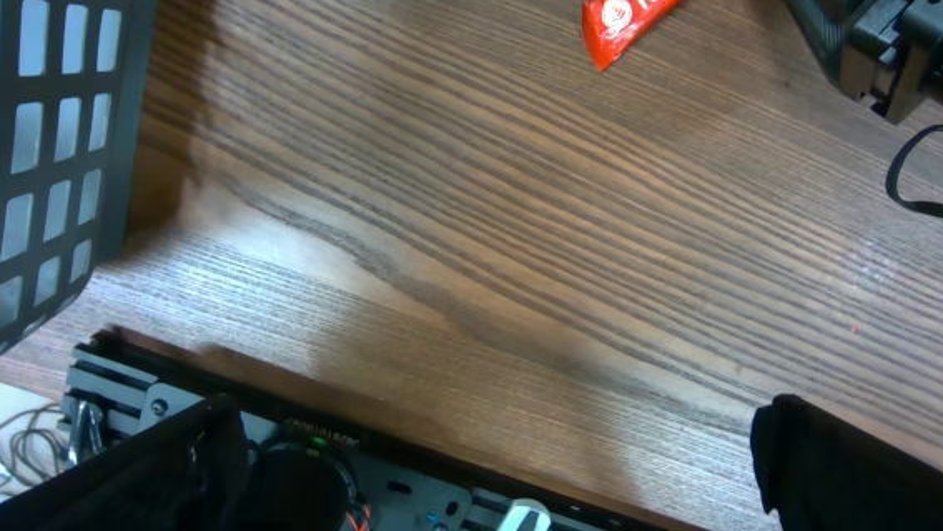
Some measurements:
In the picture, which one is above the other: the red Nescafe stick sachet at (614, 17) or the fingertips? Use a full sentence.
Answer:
In the picture, the red Nescafe stick sachet at (614, 17) is above the fingertips.
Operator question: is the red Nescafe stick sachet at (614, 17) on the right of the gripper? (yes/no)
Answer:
yes
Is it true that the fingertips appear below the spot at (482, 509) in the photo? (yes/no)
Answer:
No.
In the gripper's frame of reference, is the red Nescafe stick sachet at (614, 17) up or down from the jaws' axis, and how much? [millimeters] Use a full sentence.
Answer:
In the gripper's own frame, the red Nescafe stick sachet at (614, 17)'s up/down displacement from the approach line is 50 mm up.
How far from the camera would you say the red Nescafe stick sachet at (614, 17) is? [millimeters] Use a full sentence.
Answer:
The red Nescafe stick sachet at (614, 17) appears at a camera distance of 269 mm.
